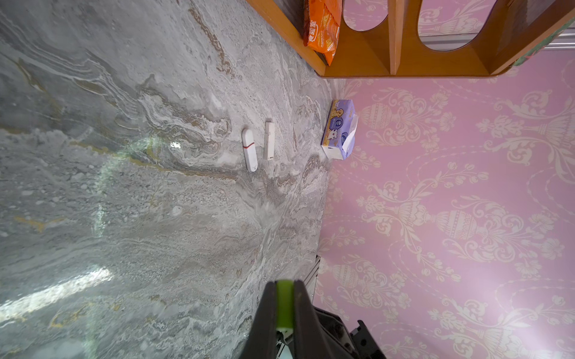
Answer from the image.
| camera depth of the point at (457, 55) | 0.320 m |
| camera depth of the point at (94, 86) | 0.132 m |
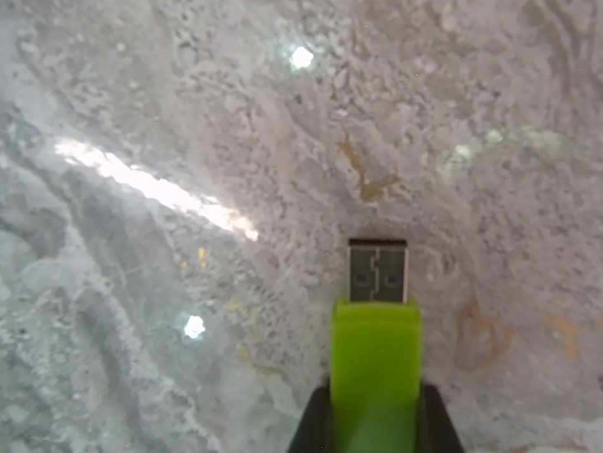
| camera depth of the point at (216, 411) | 0.108 m |
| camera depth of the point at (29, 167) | 0.092 m |
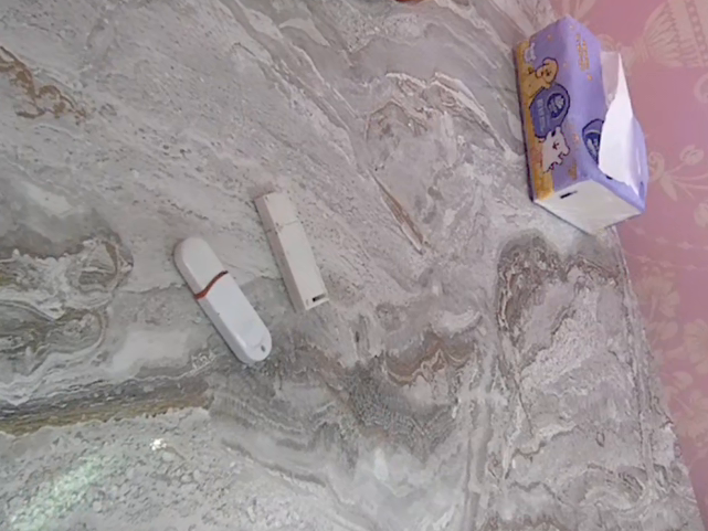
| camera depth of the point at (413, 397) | 0.409 m |
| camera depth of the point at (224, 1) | 0.382 m |
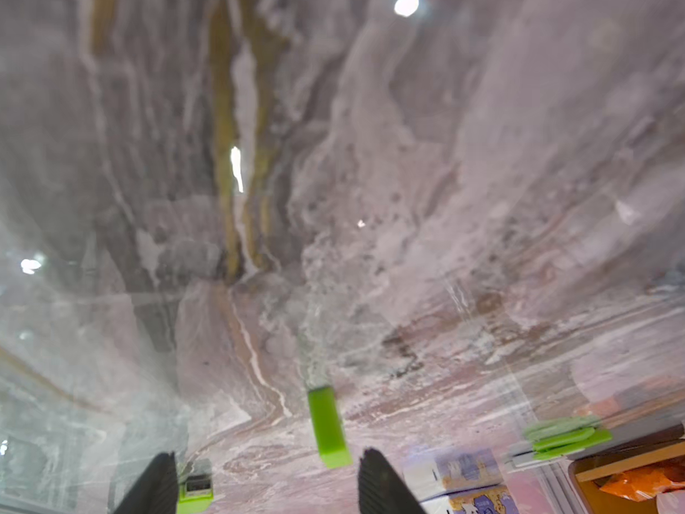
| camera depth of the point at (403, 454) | 0.251 m |
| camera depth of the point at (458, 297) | 0.091 m |
